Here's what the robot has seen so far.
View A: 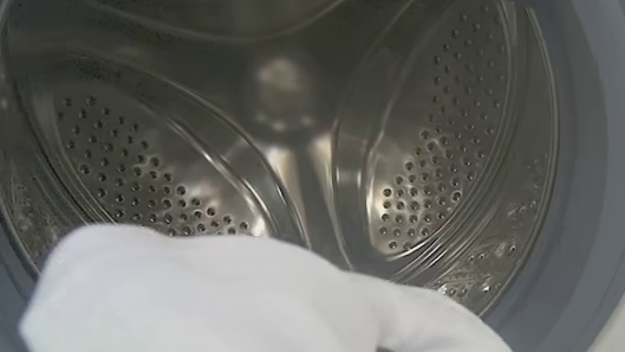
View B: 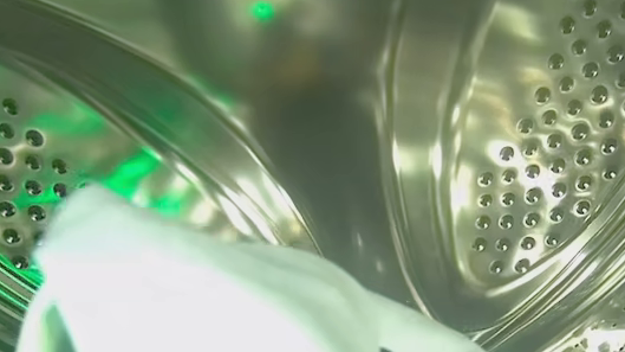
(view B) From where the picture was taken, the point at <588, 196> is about 34.7 centimetres away.
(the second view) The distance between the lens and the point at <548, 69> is 33.0 centimetres.
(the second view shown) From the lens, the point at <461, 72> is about 33.1 centimetres away.
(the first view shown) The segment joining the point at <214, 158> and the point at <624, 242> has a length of 40.5 centimetres.
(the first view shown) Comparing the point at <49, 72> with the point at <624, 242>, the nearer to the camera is the point at <624, 242>.
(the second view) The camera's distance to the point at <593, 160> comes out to 34.1 centimetres.
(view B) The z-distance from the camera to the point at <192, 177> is 33.9 centimetres.
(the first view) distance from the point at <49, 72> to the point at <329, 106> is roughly 24.7 centimetres
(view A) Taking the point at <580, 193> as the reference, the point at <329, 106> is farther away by 30.2 centimetres.
